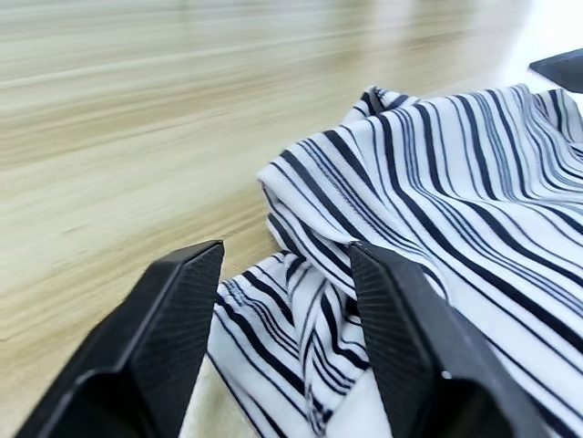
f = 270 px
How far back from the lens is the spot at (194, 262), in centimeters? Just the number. 7.7
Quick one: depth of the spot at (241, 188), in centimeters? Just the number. 16.0
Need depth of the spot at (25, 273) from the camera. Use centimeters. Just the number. 11.3
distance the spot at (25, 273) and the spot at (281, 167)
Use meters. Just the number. 0.117
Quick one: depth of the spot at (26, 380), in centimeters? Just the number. 8.8
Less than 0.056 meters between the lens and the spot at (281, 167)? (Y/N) N
